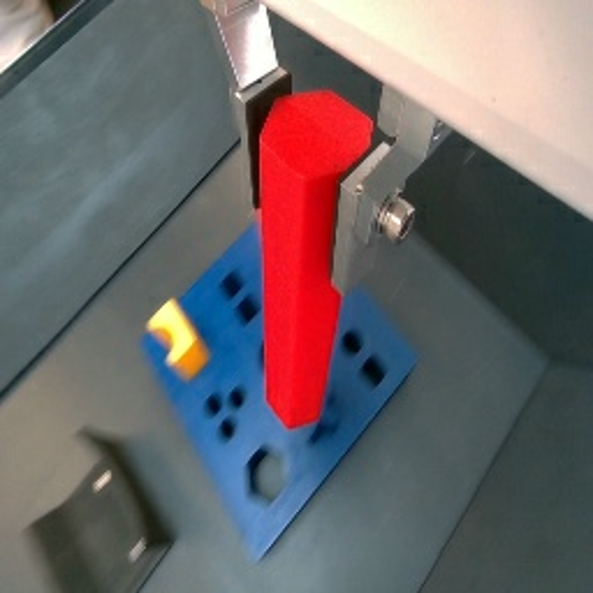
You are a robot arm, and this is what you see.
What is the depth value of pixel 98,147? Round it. That's 19 inches.
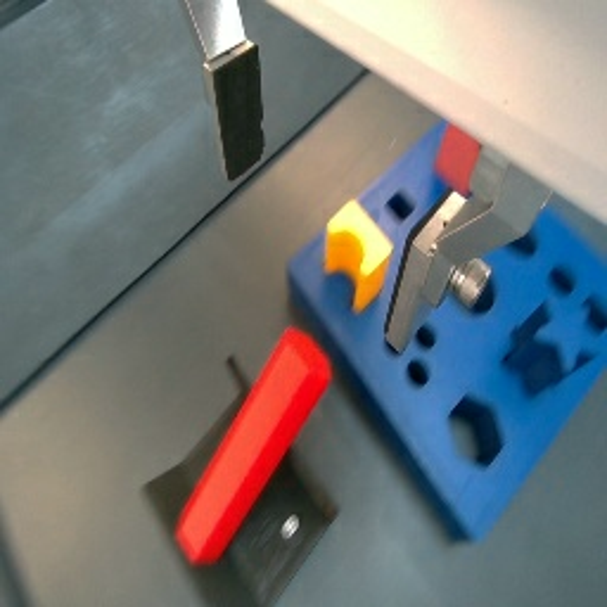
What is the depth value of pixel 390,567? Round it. That's 12 inches.
